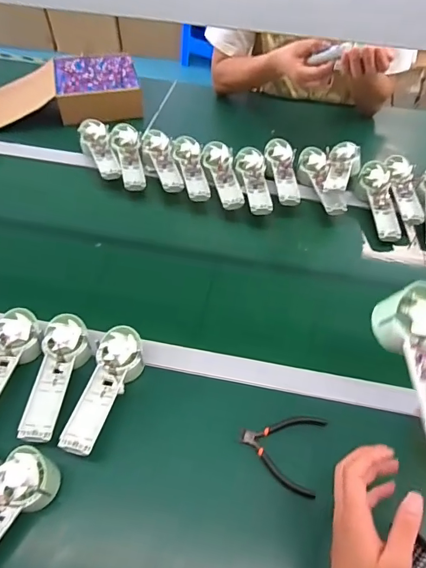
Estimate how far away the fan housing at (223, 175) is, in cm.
84.8
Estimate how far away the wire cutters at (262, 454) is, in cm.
55.5
